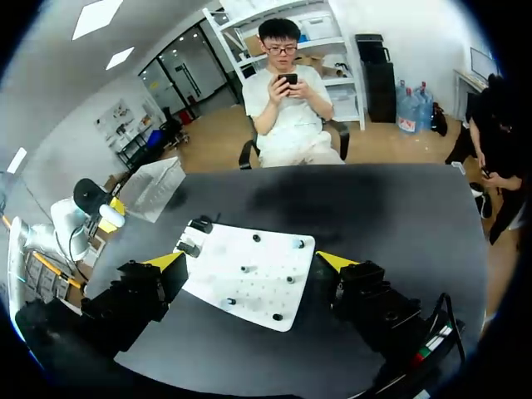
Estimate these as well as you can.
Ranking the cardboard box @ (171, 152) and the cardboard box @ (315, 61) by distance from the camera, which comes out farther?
The cardboard box @ (171, 152)
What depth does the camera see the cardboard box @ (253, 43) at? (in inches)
47.9 inches
